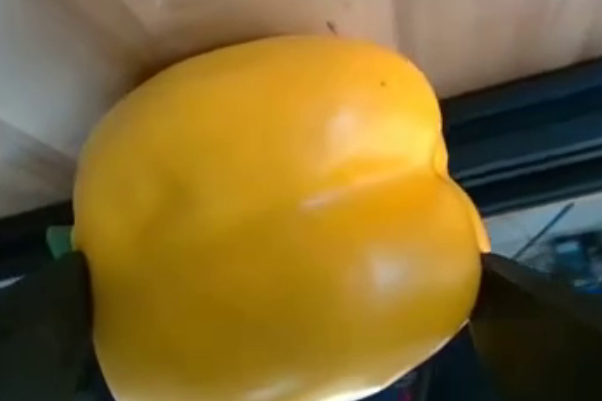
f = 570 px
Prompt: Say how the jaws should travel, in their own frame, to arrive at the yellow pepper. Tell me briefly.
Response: Travel 0.2 inches to the left, 0.8 inches up and 0.7 inches back.

